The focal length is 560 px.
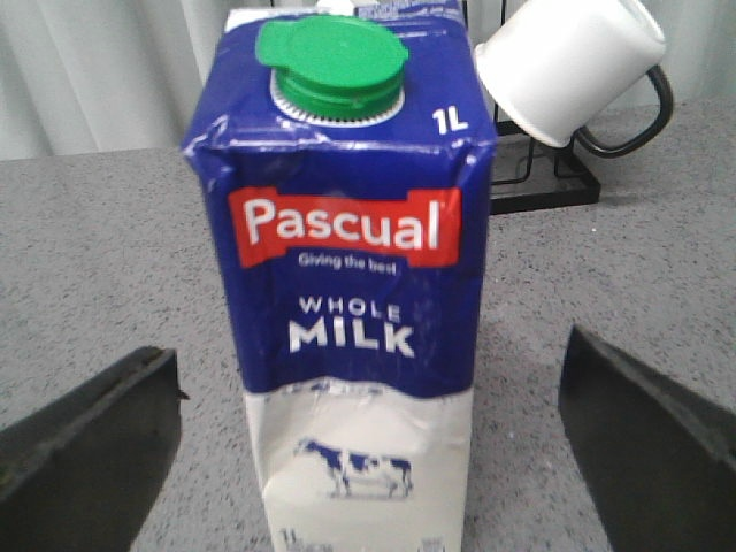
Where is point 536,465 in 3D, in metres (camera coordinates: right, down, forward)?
(0.078, 0.100, 0.264)

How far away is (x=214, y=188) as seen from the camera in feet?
0.425

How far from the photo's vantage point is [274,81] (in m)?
0.135

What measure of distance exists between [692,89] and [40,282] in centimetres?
60.7

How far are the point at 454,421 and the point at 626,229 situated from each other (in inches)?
11.46

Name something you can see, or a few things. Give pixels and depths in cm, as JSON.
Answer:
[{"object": "green cap", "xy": [330, 63], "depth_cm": 12.5}, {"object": "milk", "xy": [357, 289], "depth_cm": 14.6}]

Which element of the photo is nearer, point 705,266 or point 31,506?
point 31,506

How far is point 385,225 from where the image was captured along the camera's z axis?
133 mm

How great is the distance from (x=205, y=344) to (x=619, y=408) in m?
0.294

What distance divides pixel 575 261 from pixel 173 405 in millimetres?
332

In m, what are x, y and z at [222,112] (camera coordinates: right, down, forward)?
(-0.034, -0.032, 0.131)

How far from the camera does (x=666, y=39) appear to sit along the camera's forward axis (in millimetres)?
535

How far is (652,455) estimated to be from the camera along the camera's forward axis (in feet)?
0.252

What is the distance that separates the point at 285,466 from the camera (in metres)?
0.187

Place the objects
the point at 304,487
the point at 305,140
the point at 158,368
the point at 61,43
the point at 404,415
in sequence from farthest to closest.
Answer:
the point at 61,43 → the point at 304,487 → the point at 404,415 → the point at 305,140 → the point at 158,368

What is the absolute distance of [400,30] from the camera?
154mm

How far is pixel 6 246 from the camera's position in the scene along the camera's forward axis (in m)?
0.446

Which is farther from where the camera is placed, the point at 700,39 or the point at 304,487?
the point at 700,39
